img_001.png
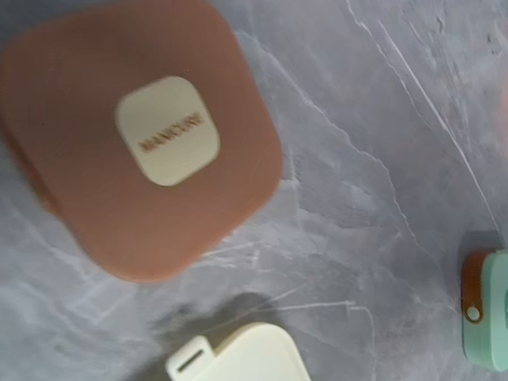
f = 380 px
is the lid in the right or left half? left
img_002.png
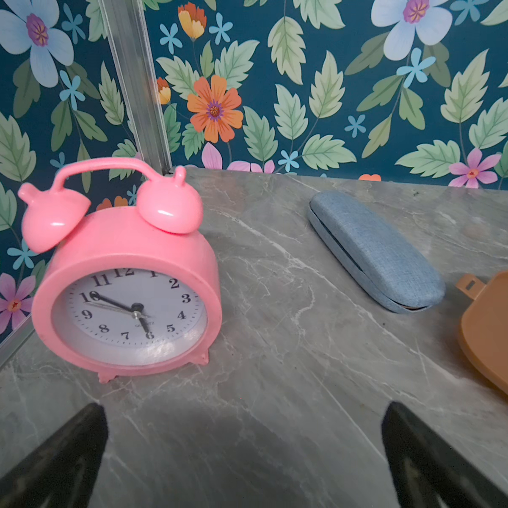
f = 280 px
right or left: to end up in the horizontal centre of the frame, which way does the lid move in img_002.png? left
